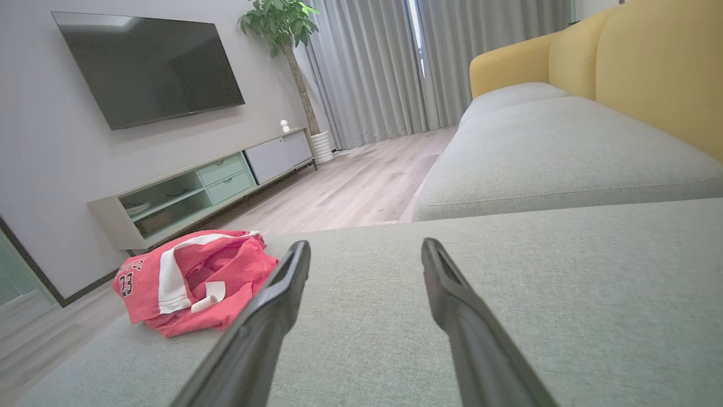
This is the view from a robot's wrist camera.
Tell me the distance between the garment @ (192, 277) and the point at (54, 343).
Straight line: 4.9 feet.
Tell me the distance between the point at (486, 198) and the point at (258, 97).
Straight line: 9.9 feet.
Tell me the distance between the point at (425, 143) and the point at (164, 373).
Straight line: 9.4 feet.
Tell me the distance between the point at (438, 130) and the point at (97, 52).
Straight line: 10.0 feet.
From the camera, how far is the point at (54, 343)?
About 3.9 feet.
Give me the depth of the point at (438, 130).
Around 10.8 feet.
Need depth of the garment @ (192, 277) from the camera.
Roughly 1.3 feet from the viewpoint.
